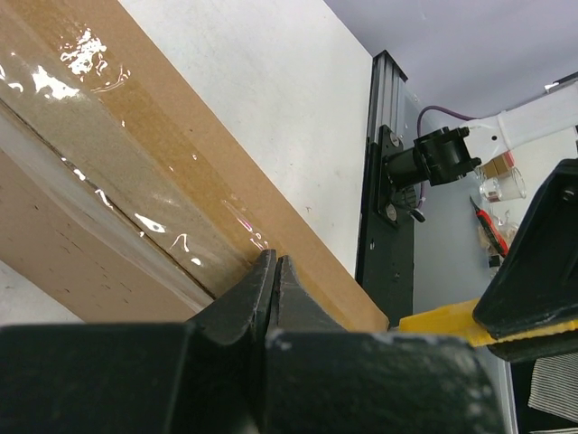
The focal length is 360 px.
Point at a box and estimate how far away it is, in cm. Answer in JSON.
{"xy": [99, 99], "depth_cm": 12.5}
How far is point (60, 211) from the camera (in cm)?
16.4
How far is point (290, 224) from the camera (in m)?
0.17
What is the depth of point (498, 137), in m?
0.50
